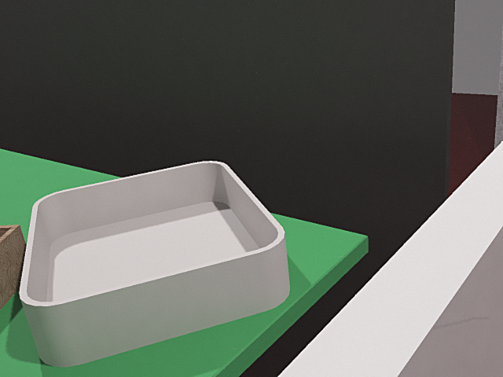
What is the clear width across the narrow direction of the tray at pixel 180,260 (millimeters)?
300 millimetres
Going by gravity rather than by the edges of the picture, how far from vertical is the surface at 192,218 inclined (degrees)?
90 deg
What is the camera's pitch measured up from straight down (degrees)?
67 deg
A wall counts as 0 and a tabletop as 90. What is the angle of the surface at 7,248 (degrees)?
0 deg
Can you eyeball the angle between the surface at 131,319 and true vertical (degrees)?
0 deg
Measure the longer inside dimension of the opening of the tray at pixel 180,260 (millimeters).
338 millimetres
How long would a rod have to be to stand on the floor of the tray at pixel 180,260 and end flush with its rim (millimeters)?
74 millimetres
